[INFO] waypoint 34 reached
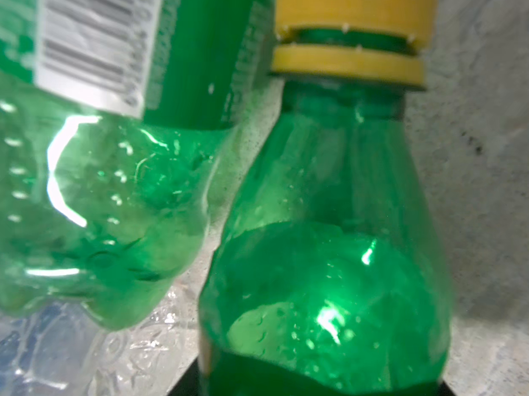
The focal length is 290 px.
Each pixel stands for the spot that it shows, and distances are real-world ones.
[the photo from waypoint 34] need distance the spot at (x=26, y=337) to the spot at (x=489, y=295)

15.6 centimetres.

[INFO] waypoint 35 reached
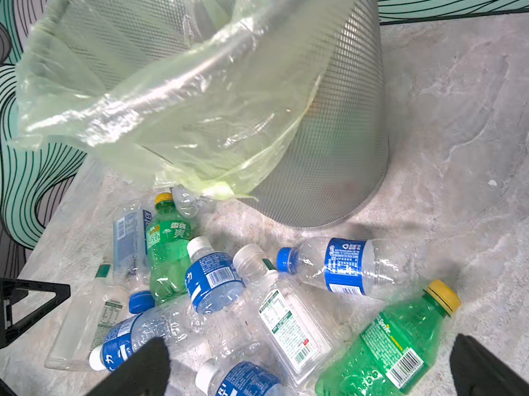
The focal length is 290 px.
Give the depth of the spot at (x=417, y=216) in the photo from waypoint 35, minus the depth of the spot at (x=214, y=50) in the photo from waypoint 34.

26.2 centimetres.

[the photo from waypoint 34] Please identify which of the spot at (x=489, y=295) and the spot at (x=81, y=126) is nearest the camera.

The spot at (x=81, y=126).

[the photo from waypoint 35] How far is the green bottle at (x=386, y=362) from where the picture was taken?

24.2 centimetres.

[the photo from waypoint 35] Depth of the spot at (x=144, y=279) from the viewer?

45.8 centimetres.

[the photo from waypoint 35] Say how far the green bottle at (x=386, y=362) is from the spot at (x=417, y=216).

16.1 centimetres.

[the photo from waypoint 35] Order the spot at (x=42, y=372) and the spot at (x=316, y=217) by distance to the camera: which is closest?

The spot at (x=316, y=217).

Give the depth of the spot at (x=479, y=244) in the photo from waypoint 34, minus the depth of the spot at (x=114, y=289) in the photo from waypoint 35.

-39.7 centimetres.

